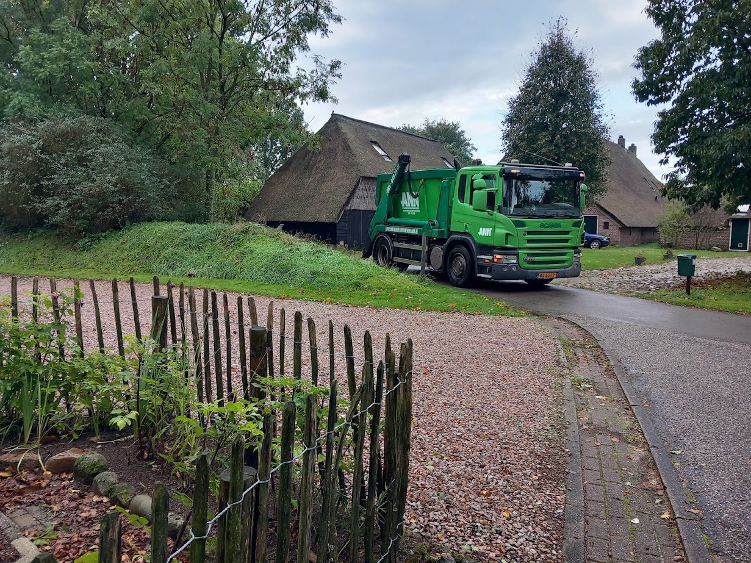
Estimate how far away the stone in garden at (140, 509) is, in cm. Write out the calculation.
Edges: (148, 495), (148, 520)
Physical size ≈ 13.4 cm
Apparent size = 520 - 495 = 25 px
Focal length ≈ 550 px
Depth = focal length * physical size / apparent size = 550 * 13.4 / 25 = 294.8 cm
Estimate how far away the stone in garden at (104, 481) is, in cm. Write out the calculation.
Edges: (92, 482), (117, 482)
Physical size ≈ 14.7 cm
Apparent size = 117 - 92 = 25 px
Depth = focal length * physical size / apparent size = 550 * 14.7 / 25 = 323.4 cm
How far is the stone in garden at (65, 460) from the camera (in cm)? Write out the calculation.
Edges: (45, 467), (85, 451)
Physical size ≈ 26.7 cm
Apparent size = sqrt((85 - 45)^2 + (467 - 451)^2) = 43 px
Depth = focal length * physical size / apparent size = 550 * 26.7 / 43 = 341.5 cm
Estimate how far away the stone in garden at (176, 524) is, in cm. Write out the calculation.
Edges: (174, 513), (174, 538)
Physical size ≈ 12.8 cm
Apparent size = 538 - 513 = 25 px
Depth = focal length * physical size / apparent size = 550 * 12.8 / 25 = 281.6 cm
